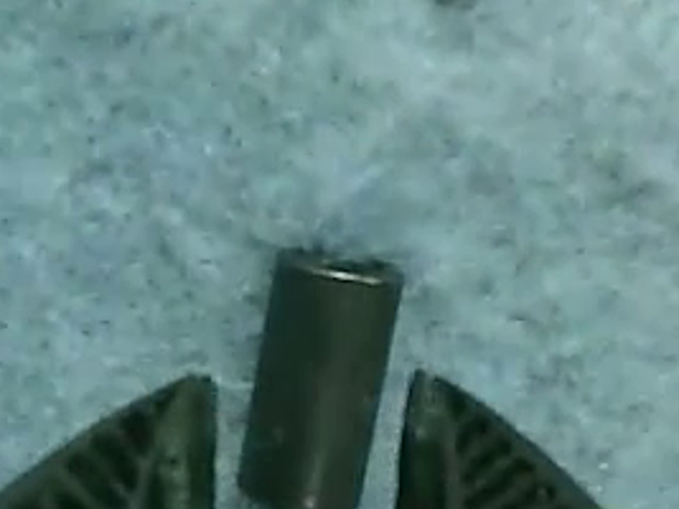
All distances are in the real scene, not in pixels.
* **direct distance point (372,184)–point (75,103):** 4 cm.
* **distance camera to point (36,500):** 10 cm.
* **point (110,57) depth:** 16 cm.
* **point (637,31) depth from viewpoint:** 16 cm.
